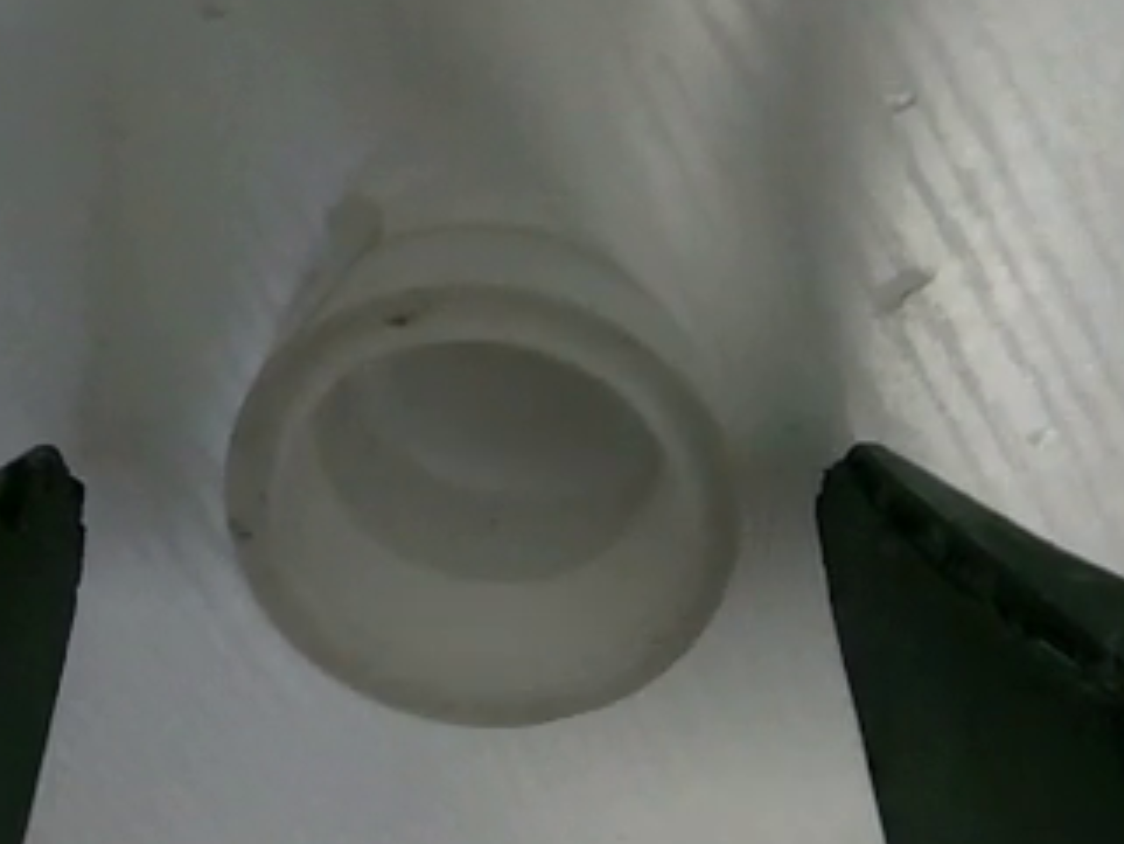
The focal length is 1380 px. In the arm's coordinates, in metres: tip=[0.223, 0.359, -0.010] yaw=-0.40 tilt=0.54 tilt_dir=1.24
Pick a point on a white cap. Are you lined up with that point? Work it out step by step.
White cap: at (481, 474)
Going straight down, the gripper lands at: (448, 466)
Error right in the image: about 0.003 m
Error up in the image: about -0.002 m
Image right, in the arm's axes = (cos(yaw), sin(yaw)) = (cos(-0.40), sin(-0.40)) = (0.921, -0.389)
Image up, in the arm's axes = (-sin(yaw), cos(yaw)) = (0.389, 0.921)
Move = error right * image right + error up * image up = 0.003 * (0.921, -0.389) + (-0.002) * (0.389, 0.921) = (0.002, -0.003) m
New position = tip + move = (0.223, 0.359) + (0.002, -0.003) = (0.225, 0.356) m
Length of the move = sqrt(0.002^2 + (-0.003)^2) = 0.004 m
Lined up (within 0.02 m)? 0.004 < 0.02, so yes
